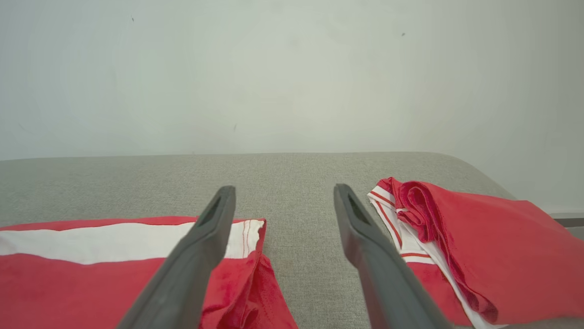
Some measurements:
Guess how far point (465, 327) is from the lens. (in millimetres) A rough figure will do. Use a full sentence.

Point (465, 327) has a depth from the camera of 178 millimetres.

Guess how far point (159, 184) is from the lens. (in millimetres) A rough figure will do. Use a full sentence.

The z-distance from the camera to point (159, 184) is 356 millimetres.

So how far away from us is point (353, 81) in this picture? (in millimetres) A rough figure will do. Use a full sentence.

The z-distance from the camera to point (353, 81) is 565 millimetres.

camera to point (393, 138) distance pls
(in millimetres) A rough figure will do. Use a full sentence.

In this image, the depth of point (393, 138) is roughly 611 millimetres.

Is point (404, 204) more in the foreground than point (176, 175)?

Yes

